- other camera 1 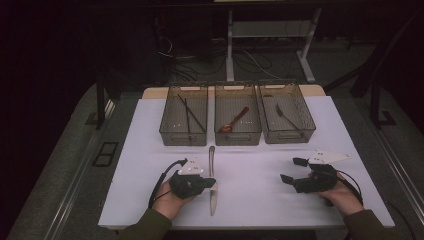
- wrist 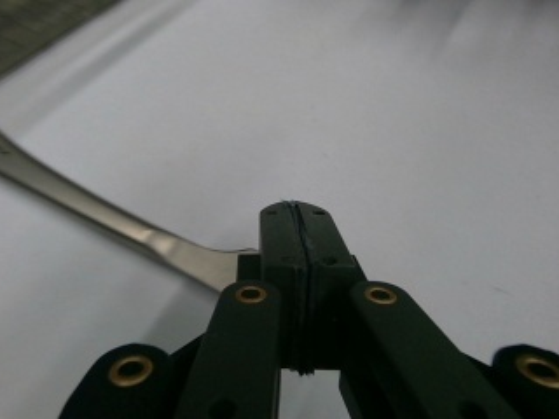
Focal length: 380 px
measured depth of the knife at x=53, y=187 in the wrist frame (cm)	13.9
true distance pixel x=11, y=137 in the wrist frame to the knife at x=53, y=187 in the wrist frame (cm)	3.9
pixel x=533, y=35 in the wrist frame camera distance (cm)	25.6
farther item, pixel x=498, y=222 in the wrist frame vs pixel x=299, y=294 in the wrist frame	pixel x=498, y=222 in the wrist frame
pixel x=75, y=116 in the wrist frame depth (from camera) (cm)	16.5
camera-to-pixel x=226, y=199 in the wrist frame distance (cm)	15.4
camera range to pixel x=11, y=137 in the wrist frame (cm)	15.4
